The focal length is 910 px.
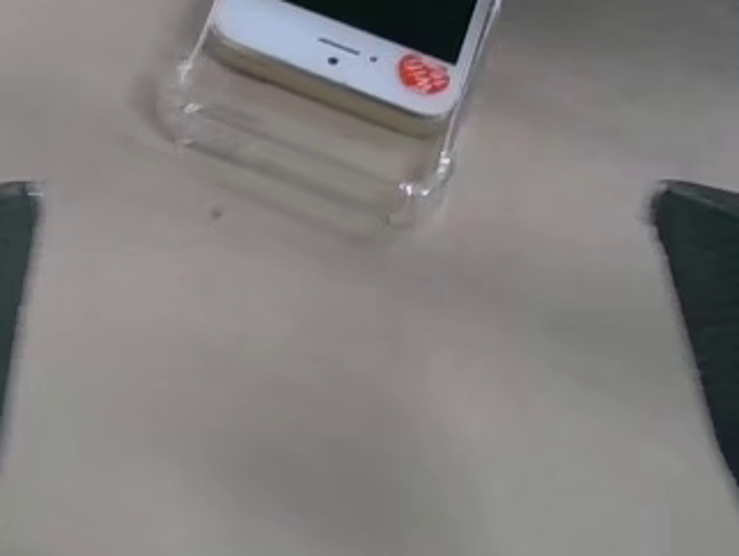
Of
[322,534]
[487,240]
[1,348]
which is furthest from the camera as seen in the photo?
[487,240]

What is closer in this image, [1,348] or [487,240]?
[1,348]

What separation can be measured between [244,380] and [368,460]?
23 mm

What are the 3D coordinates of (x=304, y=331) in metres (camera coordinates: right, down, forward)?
(-0.011, 0.009, 0.155)

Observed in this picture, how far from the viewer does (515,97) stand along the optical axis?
0.204 meters

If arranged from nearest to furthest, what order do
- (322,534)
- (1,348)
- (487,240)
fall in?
1. (1,348)
2. (322,534)
3. (487,240)

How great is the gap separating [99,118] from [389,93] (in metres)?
0.058

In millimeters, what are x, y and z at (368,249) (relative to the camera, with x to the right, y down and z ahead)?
(0, -6, 170)

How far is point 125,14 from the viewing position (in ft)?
0.615

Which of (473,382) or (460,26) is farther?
(460,26)

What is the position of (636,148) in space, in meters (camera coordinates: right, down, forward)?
(0.058, -0.029, 0.203)

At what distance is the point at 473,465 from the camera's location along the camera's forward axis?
146 mm

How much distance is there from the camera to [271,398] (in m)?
0.145

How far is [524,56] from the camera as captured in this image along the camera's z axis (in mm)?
212

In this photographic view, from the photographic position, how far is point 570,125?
0.203 metres

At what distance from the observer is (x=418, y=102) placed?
183 mm

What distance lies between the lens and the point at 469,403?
154mm

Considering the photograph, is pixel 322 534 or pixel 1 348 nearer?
pixel 1 348

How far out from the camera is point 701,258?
9.7cm

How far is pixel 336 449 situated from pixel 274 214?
0.158 ft

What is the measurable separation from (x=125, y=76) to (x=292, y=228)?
4.9 cm
